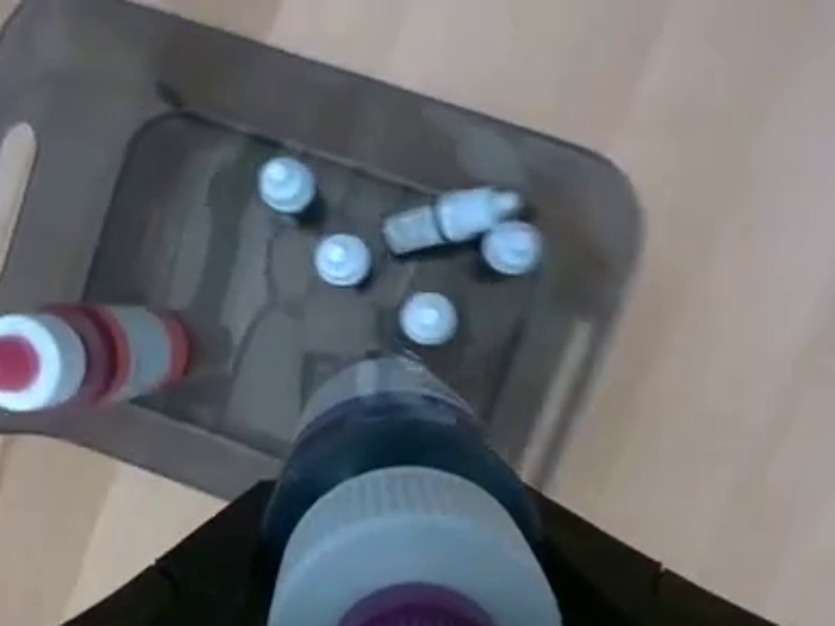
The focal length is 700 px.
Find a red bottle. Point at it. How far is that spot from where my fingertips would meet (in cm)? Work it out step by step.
Where the fingertips would meet: pixel (389, 516), depth: about 11.0 cm
Red bottle: pixel (91, 353), depth: about 20.5 cm
Ahead = object depth - fingertip depth = 20.5 - 11.0 = 9.5 cm
Right of the fingertips: about -7.9 cm
Down from the fingertips: about -3.1 cm
Distance = sqrt(ahead^2 + right^2 + down^2) = sqrt(9.5^2 + (-7.9)^2 + (-3.1)^2) = 12.7 cm
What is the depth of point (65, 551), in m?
0.306
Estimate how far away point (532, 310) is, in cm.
27.0
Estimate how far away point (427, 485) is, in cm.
7.7
